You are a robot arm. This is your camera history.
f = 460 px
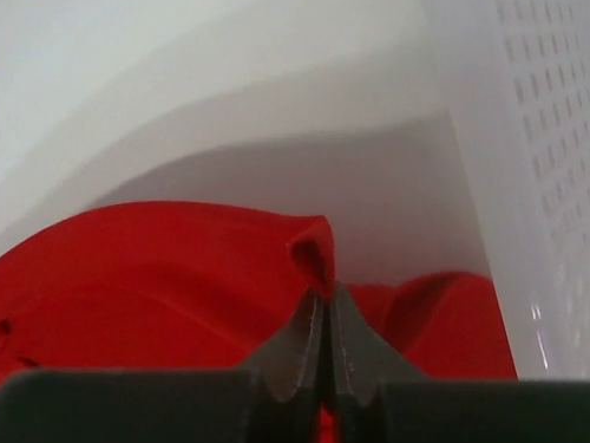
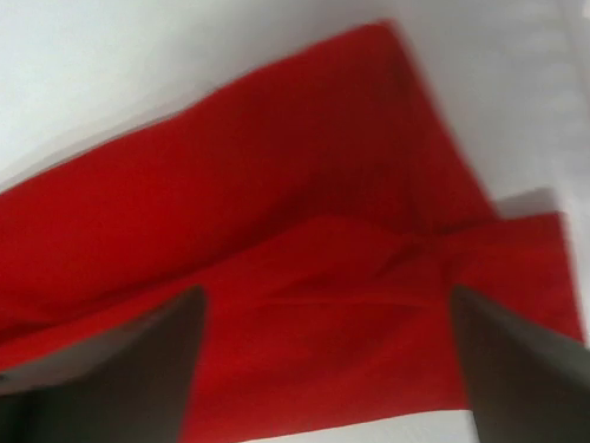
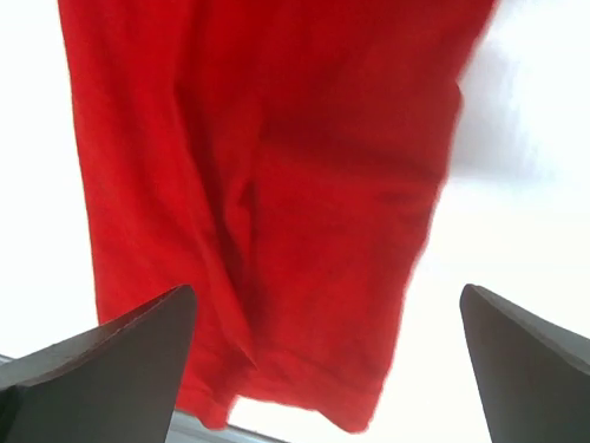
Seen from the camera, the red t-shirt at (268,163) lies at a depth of twenty-three centimetres.
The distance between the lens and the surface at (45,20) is twenty-four centimetres.
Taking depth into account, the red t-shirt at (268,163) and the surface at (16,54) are fourteen centimetres apart.
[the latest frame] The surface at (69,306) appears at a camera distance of thirty-one centimetres.
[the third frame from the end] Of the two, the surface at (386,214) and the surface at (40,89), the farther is the surface at (40,89).
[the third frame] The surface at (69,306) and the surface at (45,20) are eighteen centimetres apart.
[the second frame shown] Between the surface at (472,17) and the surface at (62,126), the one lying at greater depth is the surface at (62,126).
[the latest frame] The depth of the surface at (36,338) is thirty-four centimetres.
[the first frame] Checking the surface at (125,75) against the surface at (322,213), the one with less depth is the surface at (322,213).
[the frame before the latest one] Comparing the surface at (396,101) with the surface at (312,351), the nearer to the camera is the surface at (396,101).
